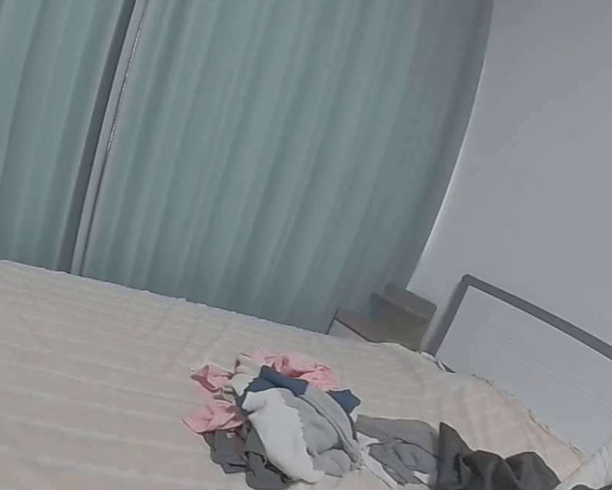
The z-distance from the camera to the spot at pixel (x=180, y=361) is 33 inches.
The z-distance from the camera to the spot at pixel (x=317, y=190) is 71 inches.
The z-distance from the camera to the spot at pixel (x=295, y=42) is 63 inches.
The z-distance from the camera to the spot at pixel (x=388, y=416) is 41 inches.
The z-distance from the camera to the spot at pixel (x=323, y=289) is 77 inches.
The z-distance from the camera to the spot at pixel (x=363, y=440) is 32 inches.
